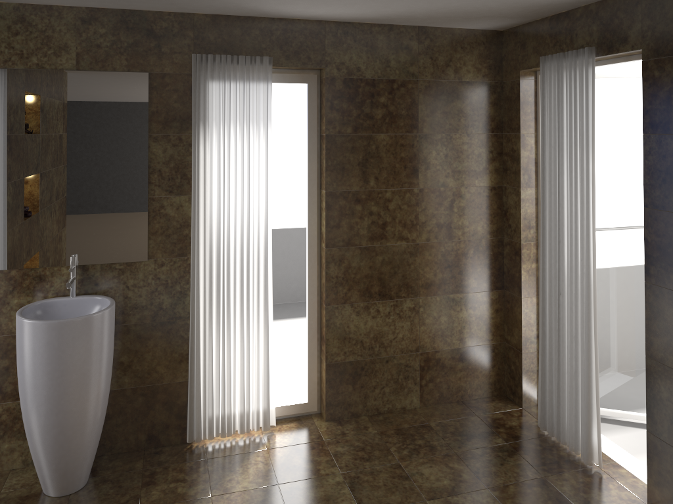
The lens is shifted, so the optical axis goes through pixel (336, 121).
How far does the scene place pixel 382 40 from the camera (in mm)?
3672

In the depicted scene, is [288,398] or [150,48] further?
[288,398]

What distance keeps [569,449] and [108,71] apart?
333 centimetres

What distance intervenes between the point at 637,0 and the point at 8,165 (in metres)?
3.35

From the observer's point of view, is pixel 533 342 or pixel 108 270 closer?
pixel 108 270

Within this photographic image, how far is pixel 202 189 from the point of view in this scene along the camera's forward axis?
3.31 meters

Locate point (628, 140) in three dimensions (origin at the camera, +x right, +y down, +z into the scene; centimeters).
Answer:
(185, 12, 359)

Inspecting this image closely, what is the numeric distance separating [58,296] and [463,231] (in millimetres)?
2483

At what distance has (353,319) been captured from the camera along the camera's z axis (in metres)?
3.58

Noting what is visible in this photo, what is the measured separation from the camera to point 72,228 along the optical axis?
3.12 m

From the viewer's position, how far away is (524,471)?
3.00 meters

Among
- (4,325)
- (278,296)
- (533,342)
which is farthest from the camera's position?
(278,296)

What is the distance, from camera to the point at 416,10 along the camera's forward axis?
329 centimetres

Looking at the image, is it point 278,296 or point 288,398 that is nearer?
point 288,398

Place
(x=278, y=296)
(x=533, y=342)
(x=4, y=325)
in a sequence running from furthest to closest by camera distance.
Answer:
(x=278, y=296), (x=533, y=342), (x=4, y=325)

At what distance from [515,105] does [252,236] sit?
190cm

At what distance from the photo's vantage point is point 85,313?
307cm

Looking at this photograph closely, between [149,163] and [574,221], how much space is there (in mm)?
2424

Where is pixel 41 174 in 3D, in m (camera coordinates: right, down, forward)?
(-1.60, 0.29, 3.08)

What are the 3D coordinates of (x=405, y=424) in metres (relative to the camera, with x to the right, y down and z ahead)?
(0.42, 1.86, 3.48)

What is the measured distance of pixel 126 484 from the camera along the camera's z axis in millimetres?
2893

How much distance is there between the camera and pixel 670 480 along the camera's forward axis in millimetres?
2604

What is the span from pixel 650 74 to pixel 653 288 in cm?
102
